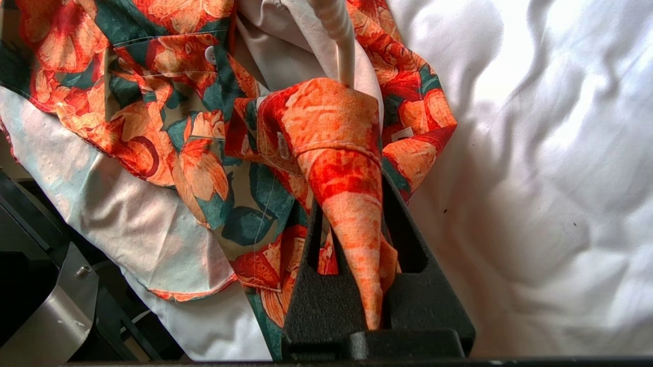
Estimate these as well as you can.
### Give an estimate of the distance between the point at (459, 208) and the point at (158, 134). Measure in centimetres. Just the number.
26.2

### From this vantage point, how far off is the point at (459, 208) (centimetres)? Just the number.
24.1

### Assess if the point at (158, 134) is at a larger distance from the camera than the point at (556, 252). Answer yes or no.
Yes.

### If I'm looking through this camera, how far away is the point at (490, 173) (centimetres)? Just the number.
23.1

### how far away is the point at (465, 77) from the camera in this shot
Measure in centimetres. Just the number.
23.8

### Looking at this photo, what's the depth of the point at (46, 216) (centimetres)? Just the number.
39.2

